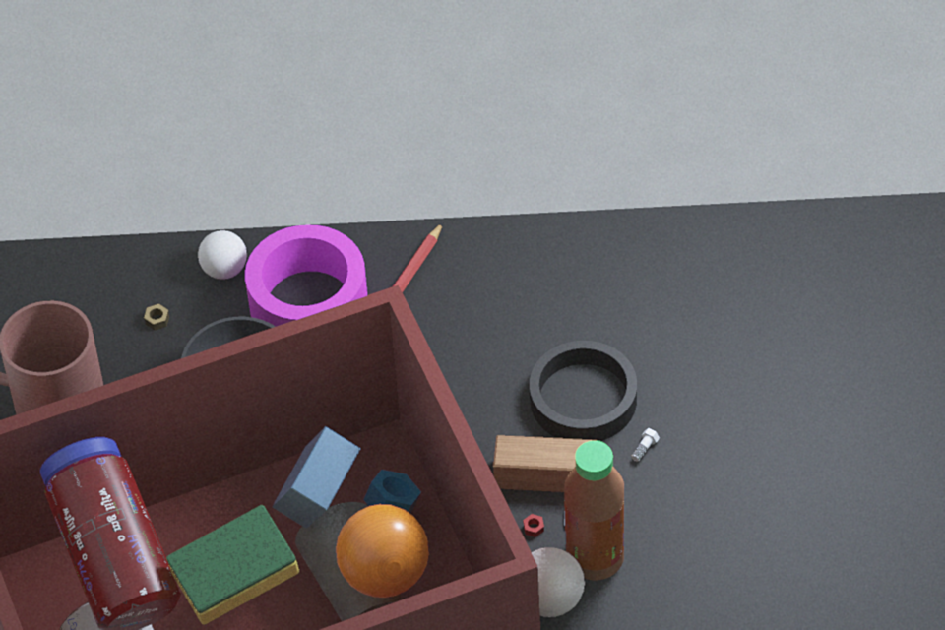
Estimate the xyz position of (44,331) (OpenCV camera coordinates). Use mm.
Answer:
(-368, 14, 2924)

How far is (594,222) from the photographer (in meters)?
3.054

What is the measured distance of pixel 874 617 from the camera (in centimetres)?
279.4

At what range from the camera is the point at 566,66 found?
417.5cm

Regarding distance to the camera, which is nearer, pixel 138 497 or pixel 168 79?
pixel 138 497

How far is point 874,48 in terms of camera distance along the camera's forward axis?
4174mm

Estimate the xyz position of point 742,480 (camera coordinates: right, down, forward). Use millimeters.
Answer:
(229, 141, 2880)

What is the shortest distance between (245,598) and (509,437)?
1.014 ft

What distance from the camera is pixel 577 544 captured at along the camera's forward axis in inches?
109.91

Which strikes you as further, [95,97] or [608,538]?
[95,97]

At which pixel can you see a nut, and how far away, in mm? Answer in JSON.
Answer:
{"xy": [534, 520], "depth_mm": 2858}

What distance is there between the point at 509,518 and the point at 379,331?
240 millimetres

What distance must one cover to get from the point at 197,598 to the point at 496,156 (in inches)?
59.43

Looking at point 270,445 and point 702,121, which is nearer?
point 270,445

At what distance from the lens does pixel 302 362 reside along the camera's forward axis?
9.227 ft

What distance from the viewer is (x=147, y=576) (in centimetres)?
267.6

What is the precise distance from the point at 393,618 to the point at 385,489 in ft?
0.812

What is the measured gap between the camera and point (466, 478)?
8.950 ft
